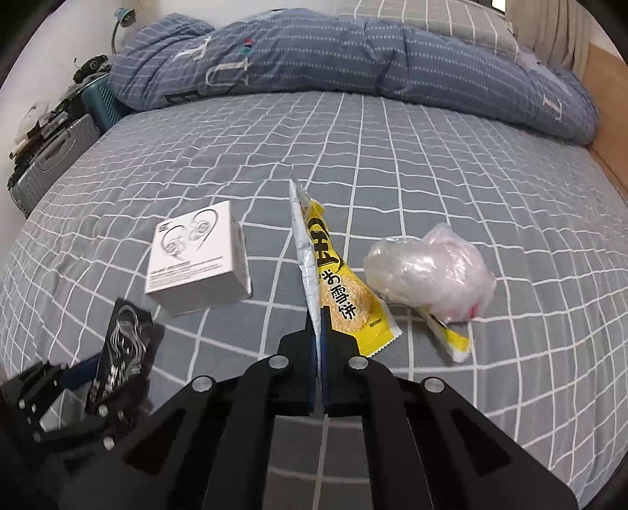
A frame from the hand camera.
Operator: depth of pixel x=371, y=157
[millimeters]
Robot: Around 301 mm.
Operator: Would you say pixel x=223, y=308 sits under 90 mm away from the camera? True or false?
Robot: false
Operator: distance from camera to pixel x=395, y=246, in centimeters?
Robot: Its depth is about 11.8 cm.
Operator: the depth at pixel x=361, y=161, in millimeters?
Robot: Close to 293 mm.
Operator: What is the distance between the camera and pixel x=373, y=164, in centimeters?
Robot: 28.8 cm or so.
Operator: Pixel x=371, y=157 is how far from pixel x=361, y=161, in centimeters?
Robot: Around 2.1 cm.
